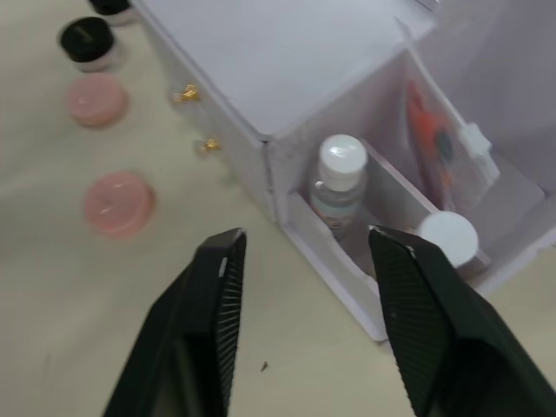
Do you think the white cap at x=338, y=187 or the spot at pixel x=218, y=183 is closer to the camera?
the white cap at x=338, y=187

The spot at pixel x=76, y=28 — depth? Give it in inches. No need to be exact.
14 in

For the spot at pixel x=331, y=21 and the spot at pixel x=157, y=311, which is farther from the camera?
the spot at pixel x=331, y=21

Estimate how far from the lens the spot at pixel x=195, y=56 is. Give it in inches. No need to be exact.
8 in

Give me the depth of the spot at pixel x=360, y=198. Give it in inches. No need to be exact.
8 in

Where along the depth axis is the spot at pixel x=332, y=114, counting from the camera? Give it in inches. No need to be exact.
7 in

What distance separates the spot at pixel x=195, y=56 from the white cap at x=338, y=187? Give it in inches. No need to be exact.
4 in

